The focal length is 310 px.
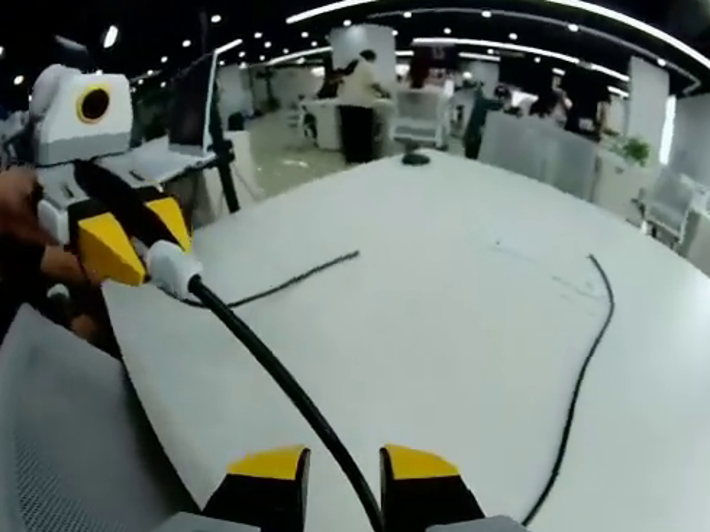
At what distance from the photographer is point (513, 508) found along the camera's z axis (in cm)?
17.8

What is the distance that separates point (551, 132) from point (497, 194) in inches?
17.22

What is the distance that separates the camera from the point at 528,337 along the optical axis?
13.71 inches

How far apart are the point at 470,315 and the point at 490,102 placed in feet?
8.46

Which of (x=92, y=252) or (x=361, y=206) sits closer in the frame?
(x=92, y=252)

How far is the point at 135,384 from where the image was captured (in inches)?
10.99

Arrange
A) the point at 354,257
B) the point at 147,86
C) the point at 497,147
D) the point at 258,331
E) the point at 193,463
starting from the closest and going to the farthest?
the point at 193,463, the point at 258,331, the point at 354,257, the point at 497,147, the point at 147,86

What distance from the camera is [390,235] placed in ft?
1.84

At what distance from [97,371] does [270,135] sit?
5109mm

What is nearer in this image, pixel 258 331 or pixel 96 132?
pixel 96 132

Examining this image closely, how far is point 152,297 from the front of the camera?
0.42 meters

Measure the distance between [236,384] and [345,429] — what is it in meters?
0.13

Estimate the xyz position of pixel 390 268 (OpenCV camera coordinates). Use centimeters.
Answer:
(5.5, 0.4, 47.0)

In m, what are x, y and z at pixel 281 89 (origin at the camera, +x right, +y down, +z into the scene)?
(-1.296, -3.384, 4.999)

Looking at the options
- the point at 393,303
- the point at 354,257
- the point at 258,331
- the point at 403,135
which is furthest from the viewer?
the point at 403,135

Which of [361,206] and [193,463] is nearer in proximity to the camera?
[193,463]

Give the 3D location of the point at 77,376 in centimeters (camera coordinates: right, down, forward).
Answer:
(-29.9, 11.0, 21.3)

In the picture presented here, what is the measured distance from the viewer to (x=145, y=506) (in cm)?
15.5

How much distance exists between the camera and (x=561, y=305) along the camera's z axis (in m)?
0.40

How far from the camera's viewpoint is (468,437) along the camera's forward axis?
24.4 cm

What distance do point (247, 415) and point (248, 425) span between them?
1.2 cm

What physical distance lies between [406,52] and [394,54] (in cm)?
27.3

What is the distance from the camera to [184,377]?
29.7 cm
